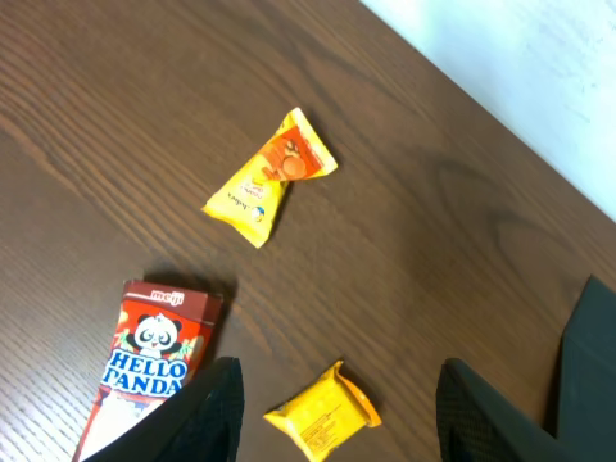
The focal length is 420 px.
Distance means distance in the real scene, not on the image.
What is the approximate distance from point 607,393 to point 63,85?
60.5 cm

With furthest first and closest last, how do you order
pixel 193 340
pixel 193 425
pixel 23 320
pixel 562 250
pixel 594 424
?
pixel 562 250, pixel 594 424, pixel 23 320, pixel 193 340, pixel 193 425

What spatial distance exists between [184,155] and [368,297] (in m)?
0.219

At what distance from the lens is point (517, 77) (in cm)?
41.4

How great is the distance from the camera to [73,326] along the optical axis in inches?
14.00

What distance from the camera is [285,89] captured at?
42.9 cm

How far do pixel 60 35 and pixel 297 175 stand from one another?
262 millimetres

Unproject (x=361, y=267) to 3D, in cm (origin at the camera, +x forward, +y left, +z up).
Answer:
(40.1, -5.2, -3.5)

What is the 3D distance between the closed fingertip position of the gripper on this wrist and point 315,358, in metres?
0.293

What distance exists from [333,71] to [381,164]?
0.114 m

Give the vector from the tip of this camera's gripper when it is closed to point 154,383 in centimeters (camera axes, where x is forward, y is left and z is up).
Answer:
(21.5, 11.7, -7.7)

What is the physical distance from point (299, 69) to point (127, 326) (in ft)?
0.966

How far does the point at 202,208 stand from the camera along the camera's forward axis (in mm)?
390

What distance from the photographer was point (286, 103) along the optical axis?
42.6 centimetres

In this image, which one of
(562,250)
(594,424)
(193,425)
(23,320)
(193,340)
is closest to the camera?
(193,425)

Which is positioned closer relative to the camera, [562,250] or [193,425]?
[193,425]

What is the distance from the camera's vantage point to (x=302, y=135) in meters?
0.386

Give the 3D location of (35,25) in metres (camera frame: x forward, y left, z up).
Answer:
(0.406, 0.255, 0.193)

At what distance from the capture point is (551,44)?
0.369 meters

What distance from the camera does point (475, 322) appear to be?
15.96 inches

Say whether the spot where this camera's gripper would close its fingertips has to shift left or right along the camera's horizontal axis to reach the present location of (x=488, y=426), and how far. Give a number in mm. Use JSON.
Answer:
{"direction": "right", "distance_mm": 22}

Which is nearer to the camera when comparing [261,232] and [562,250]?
[261,232]

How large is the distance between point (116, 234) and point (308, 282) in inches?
6.89

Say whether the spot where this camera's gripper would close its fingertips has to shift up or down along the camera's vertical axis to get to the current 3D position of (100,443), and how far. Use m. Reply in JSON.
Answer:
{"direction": "down", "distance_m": 0.115}

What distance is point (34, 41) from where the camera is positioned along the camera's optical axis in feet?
1.319

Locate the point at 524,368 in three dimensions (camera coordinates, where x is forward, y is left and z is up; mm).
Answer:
(403, -217, -139)
